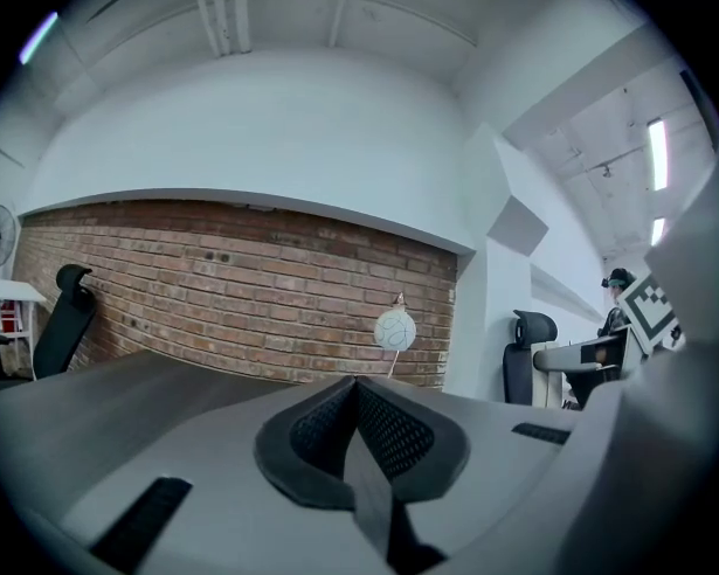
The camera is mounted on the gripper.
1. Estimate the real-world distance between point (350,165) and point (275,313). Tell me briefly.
The distance from point (350,165) to point (275,313) is 64.8 cm.
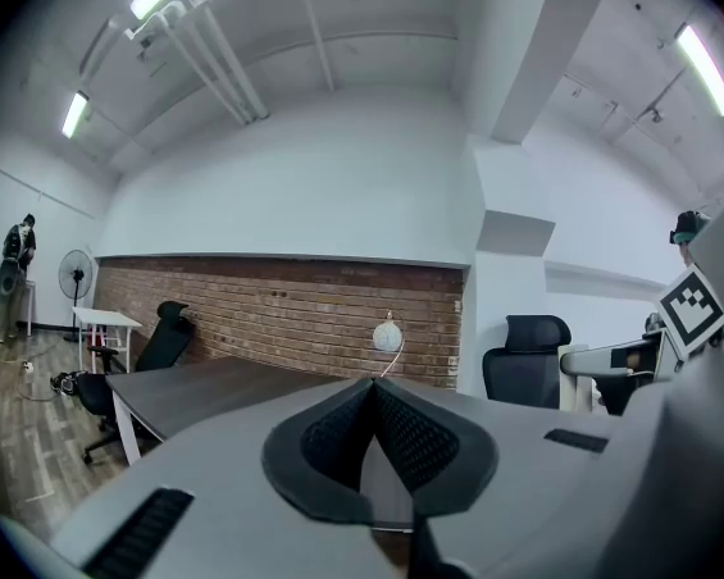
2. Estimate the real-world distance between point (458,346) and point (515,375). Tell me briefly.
The distance from point (458,346) to point (515,375) is 37.2 cm.
